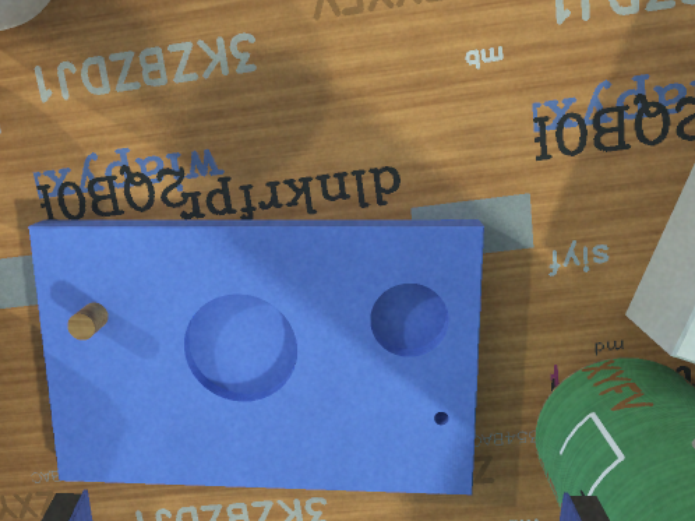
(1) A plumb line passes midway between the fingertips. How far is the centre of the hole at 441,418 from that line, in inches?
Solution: approx. 1.7 inches
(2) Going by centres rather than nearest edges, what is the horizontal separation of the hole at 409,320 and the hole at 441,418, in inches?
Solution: approx. 1.3 inches
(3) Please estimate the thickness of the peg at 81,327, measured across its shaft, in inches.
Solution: approx. 0.3 inches
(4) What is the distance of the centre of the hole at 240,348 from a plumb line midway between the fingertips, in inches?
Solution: approx. 1.3 inches
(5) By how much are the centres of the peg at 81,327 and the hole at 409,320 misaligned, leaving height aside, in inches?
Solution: approx. 3.9 inches
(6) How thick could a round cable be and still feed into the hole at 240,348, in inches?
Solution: approx. 1.4 inches
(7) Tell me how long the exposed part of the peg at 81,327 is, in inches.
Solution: approx. 0.4 inches
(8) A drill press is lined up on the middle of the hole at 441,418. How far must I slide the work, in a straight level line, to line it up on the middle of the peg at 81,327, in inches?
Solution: approx. 4.5 inches
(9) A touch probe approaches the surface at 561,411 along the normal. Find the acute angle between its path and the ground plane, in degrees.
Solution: approx. 0 degrees
